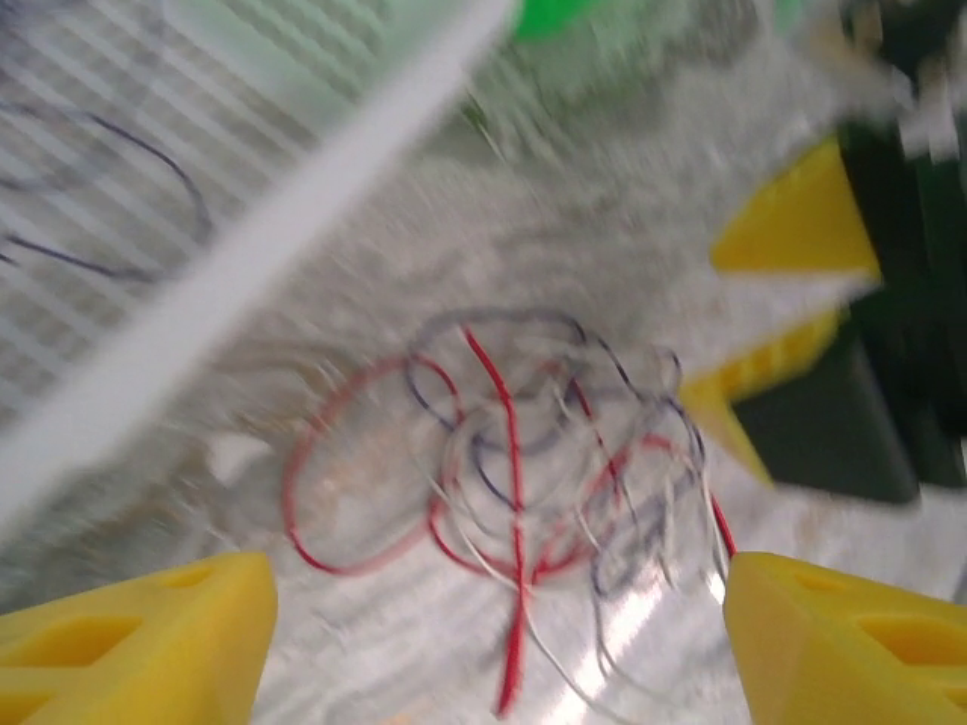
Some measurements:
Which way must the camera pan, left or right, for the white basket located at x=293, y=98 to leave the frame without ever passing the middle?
right
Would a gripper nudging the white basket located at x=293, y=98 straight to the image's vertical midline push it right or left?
right
